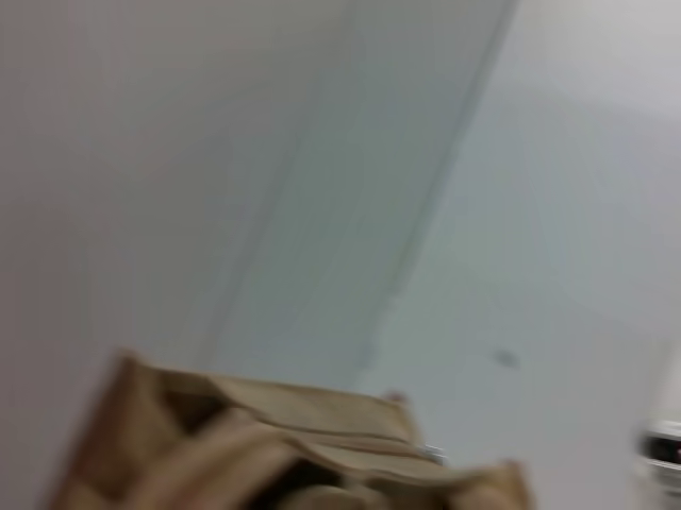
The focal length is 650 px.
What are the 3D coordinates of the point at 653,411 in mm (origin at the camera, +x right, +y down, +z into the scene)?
(452, 218, 925)

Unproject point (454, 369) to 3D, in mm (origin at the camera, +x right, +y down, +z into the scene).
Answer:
(193, 177, 1030)

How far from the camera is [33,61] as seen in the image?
0.437 m

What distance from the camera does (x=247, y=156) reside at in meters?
0.632

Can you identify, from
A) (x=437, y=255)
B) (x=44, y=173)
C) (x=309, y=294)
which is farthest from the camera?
(x=437, y=255)

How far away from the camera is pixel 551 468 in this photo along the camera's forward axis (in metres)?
0.961

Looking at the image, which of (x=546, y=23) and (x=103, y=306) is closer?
(x=103, y=306)

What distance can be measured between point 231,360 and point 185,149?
0.886 feet

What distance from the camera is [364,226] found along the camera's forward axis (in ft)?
2.841

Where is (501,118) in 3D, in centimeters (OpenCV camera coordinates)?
(26.2, -21.8, 101.6)

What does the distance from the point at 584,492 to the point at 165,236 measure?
720 millimetres

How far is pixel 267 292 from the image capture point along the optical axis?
0.743m

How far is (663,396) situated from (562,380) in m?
0.134

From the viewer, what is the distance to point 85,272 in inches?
20.95

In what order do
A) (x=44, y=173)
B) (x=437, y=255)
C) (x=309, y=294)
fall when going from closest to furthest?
(x=44, y=173) → (x=309, y=294) → (x=437, y=255)

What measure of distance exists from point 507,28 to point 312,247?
19.77 inches

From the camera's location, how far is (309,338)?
2.814 feet

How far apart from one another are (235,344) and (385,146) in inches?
12.41

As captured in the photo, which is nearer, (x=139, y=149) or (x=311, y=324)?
(x=139, y=149)

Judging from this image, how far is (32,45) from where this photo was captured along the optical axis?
0.433 m

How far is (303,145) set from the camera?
69.5 cm

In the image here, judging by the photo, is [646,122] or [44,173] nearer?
[44,173]

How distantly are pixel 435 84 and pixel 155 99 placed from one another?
458 millimetres
